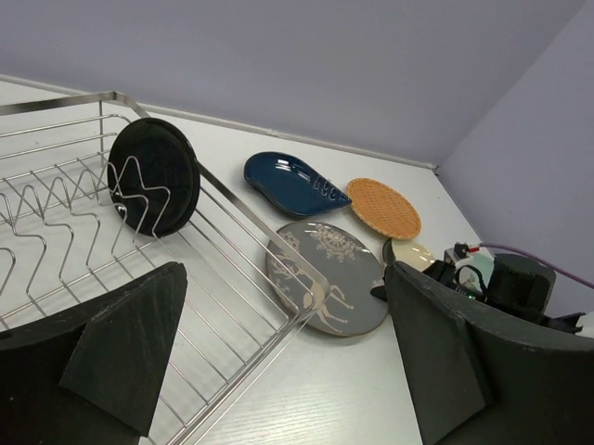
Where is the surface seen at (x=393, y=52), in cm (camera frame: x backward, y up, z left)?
(-75.9, 36.9, -19.6)

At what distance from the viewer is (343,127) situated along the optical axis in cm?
88.5

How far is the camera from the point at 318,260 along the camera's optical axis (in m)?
0.590

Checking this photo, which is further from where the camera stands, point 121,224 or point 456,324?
point 121,224

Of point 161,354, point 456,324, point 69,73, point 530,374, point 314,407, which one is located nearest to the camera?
point 530,374

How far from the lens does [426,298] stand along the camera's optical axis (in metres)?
0.107

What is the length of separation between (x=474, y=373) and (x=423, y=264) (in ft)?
2.190

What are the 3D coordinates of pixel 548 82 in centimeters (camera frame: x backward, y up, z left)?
(-84.0, 34.1, -58.1)

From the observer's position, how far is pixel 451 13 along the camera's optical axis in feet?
2.377

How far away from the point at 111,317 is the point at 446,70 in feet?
3.025

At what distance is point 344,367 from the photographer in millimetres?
486

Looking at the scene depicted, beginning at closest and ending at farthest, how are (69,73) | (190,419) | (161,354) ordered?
(161,354), (190,419), (69,73)

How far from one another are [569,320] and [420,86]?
600 mm

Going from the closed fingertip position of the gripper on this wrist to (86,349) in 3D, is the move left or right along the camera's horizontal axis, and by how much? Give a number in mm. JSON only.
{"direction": "left", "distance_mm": 41}

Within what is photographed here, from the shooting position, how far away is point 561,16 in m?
0.797

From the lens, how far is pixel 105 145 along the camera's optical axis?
57.1 centimetres

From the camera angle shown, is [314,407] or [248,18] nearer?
[314,407]

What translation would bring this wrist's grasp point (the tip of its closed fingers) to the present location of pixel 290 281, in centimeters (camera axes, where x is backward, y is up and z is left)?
(-38.6, -6.3, 0.7)

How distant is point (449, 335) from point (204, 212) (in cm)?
50.7

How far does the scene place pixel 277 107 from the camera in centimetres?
79.0

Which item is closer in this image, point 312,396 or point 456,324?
point 456,324

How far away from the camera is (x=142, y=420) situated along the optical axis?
108 millimetres

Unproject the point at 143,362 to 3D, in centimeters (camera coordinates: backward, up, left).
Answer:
(-10.8, -4.0, 4.7)

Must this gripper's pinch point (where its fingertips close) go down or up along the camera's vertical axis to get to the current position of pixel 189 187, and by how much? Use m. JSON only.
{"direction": "up", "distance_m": 0.064}

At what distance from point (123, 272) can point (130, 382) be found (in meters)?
0.372

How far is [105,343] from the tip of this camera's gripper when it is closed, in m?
0.076

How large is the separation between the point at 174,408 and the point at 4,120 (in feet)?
1.563
